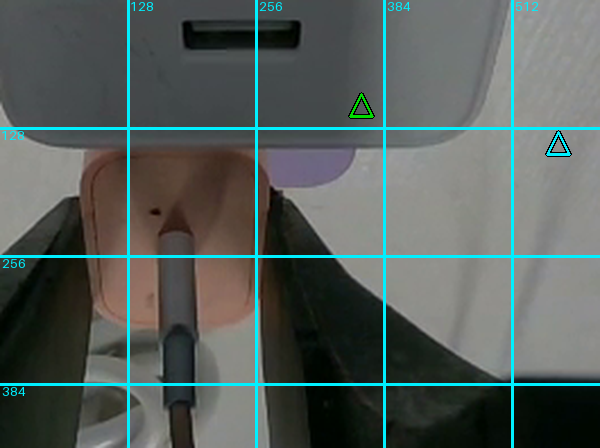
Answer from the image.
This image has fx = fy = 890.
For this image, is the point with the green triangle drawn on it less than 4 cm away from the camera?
No.

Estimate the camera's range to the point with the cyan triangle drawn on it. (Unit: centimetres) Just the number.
22.5

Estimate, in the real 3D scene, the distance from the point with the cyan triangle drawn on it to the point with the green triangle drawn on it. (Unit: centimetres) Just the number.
14.3

